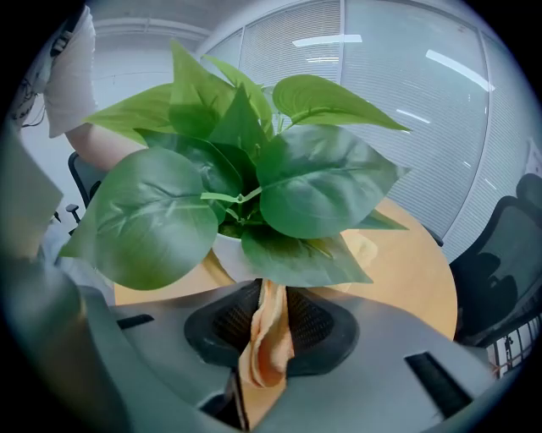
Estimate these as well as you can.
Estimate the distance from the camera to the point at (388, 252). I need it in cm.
21.5cm
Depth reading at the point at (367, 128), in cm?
63.6cm
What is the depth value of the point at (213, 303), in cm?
6.2cm
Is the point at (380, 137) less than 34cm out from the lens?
no
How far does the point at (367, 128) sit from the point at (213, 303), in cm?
108.8cm
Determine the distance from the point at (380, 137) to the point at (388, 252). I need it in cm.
85.1cm
